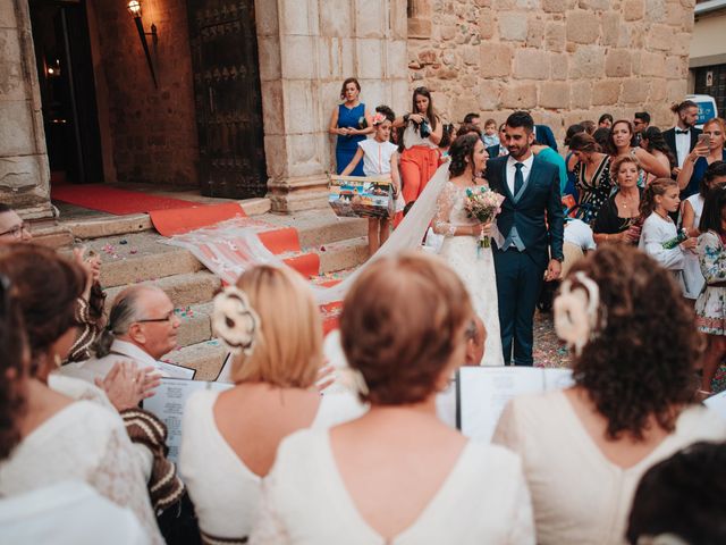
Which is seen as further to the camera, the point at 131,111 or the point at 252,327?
the point at 131,111

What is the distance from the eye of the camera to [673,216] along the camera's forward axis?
5.68 m

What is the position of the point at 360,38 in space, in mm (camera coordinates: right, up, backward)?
(-33, 2748, -7457)

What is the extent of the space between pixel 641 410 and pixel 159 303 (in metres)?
2.03

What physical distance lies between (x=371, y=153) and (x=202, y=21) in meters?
2.79

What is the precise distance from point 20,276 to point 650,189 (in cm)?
447

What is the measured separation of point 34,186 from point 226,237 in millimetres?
1692

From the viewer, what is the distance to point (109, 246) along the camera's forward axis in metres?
5.89

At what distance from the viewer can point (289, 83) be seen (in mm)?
6996

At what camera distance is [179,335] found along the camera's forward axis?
4.89 metres

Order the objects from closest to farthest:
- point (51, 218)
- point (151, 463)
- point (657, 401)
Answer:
point (657, 401) < point (151, 463) < point (51, 218)

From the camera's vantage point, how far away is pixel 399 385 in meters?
1.36

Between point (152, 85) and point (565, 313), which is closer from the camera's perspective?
point (565, 313)

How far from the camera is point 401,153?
267 inches

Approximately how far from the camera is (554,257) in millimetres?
4609

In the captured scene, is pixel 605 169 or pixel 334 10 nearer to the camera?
pixel 605 169

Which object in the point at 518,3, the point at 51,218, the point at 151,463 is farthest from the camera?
the point at 518,3

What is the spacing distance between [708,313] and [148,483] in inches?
151

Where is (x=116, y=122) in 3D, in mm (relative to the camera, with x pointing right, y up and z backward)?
(-4426, 2697, -11406)

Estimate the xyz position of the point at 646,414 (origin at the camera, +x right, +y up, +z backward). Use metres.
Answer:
(0.68, -0.34, -1.52)

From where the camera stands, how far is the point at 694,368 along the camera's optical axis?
62.9 inches

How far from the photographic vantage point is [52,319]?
1.65m

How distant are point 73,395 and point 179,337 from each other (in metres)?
3.01
